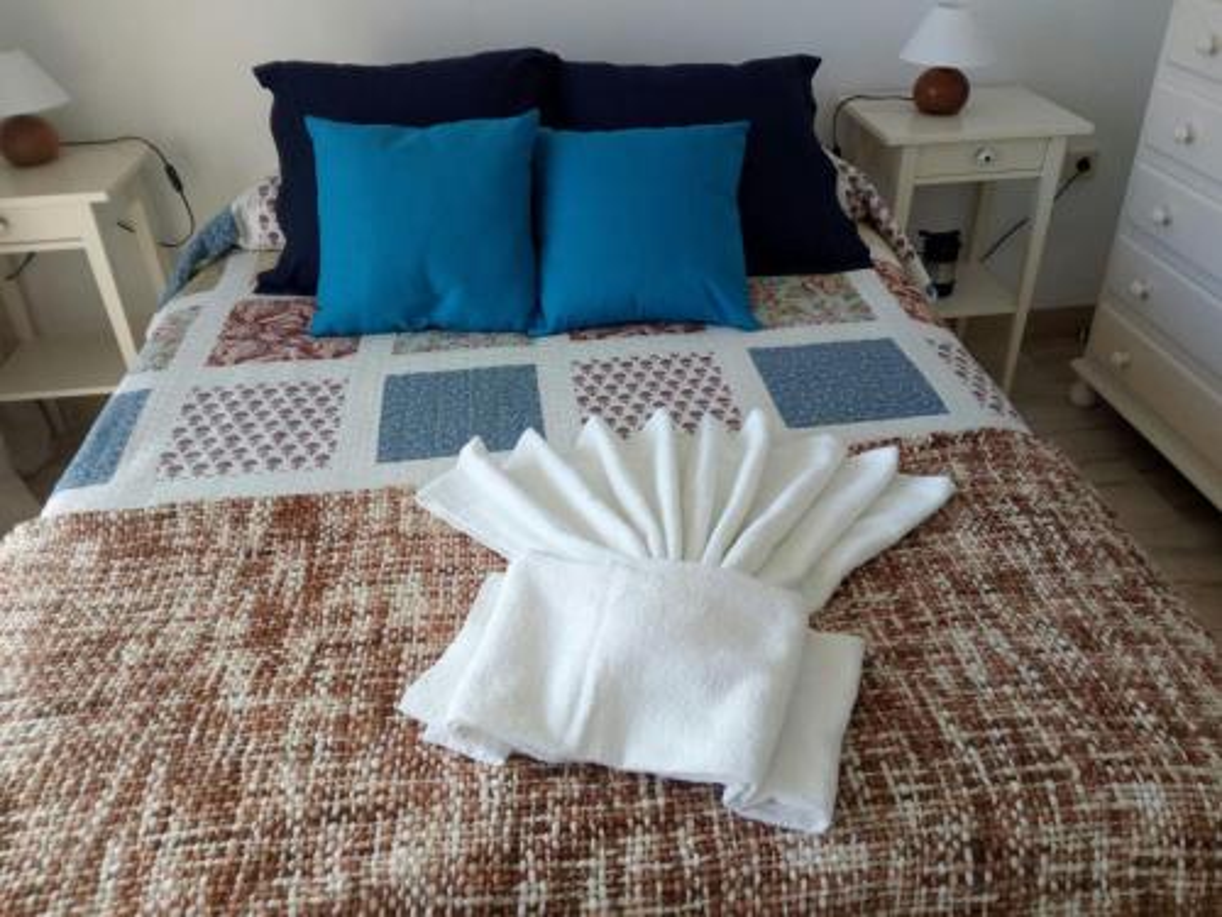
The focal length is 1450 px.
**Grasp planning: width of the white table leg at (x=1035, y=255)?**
~0.1 feet

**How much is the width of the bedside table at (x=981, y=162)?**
~1.5 feet

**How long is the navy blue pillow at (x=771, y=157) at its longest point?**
~2.2 feet

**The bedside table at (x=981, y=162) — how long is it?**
~2.0 feet

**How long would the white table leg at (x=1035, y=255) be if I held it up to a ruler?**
~1.8 feet

